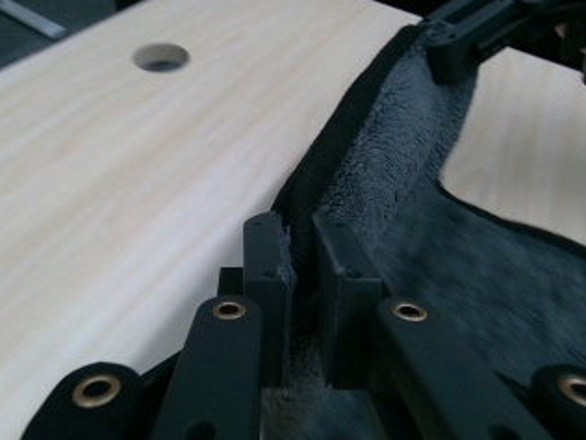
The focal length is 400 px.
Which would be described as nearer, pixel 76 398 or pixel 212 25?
pixel 76 398

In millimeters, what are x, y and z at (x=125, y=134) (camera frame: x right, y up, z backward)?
(-123, 62, -284)

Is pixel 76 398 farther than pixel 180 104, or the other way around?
pixel 180 104

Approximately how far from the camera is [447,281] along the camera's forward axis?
0.241 metres

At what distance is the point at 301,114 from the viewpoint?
32.6 centimetres

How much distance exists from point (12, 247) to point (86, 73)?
0.583ft

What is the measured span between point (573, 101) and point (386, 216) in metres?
0.338

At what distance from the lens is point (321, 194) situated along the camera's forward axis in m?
0.122

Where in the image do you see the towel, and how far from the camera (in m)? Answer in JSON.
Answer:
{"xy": [384, 182], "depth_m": 0.166}

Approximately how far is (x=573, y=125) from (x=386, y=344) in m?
0.397

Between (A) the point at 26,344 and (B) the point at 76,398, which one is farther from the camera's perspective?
(A) the point at 26,344

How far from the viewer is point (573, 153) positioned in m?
0.348

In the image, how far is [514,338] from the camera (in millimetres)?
223

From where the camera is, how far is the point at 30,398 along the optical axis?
171 mm

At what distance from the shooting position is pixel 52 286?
0.671 feet

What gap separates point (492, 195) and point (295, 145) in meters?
0.145

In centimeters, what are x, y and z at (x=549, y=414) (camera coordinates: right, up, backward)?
(3.5, -2.6, -5.7)

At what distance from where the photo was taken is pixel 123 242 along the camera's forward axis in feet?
0.747
